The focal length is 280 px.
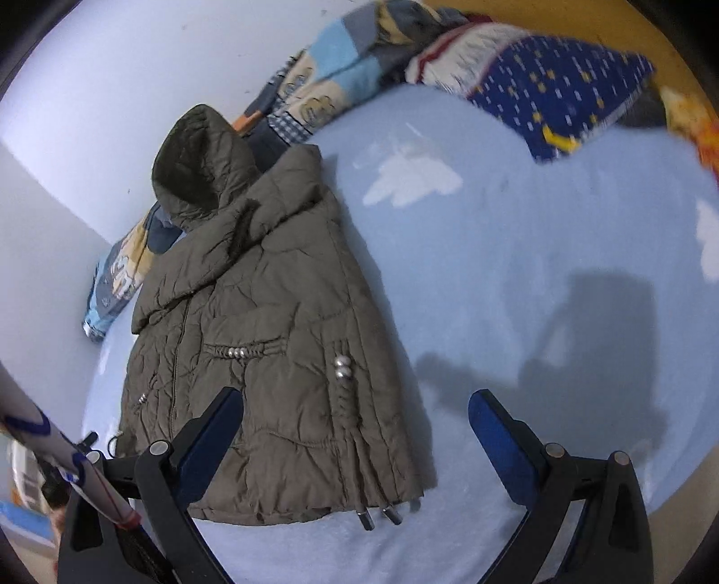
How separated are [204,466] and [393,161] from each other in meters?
0.397

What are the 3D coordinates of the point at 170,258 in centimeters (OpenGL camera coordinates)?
(-35.3, 9.9, -43.8)

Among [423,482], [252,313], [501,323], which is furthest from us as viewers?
[252,313]

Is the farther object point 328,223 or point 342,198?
point 342,198

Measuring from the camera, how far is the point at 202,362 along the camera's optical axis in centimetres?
28.2

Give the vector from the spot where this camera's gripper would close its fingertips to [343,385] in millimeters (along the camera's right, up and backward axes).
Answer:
(-9, -15, -53)

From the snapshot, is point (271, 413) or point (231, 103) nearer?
point (271, 413)

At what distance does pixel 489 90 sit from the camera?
310mm

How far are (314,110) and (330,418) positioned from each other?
652 millimetres

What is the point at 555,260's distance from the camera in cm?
17.8

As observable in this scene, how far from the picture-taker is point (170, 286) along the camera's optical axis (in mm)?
394

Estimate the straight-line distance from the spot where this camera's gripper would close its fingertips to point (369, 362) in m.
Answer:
0.061

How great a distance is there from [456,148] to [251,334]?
1.118 ft

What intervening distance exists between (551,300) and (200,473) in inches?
8.92

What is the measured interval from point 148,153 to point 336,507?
1.379m

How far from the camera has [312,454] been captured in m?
0.163

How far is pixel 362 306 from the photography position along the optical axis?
0.218 m

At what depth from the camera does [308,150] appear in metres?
0.398

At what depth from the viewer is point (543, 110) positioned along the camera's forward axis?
225 millimetres

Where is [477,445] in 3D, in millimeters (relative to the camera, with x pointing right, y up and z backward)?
(79, -87, -150)

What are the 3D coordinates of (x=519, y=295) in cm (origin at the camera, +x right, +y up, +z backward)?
(12.4, 1.1, -18.3)

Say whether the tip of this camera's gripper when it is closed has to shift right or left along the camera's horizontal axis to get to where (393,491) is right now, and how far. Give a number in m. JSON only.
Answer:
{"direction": "right", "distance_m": 0.022}

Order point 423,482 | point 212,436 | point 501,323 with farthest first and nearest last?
point 501,323 → point 423,482 → point 212,436

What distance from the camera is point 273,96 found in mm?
577

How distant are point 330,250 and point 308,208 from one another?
121mm

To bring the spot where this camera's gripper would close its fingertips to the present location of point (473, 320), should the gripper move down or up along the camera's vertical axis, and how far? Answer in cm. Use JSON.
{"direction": "up", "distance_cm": 2.9}

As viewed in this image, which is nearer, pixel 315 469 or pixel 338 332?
pixel 315 469
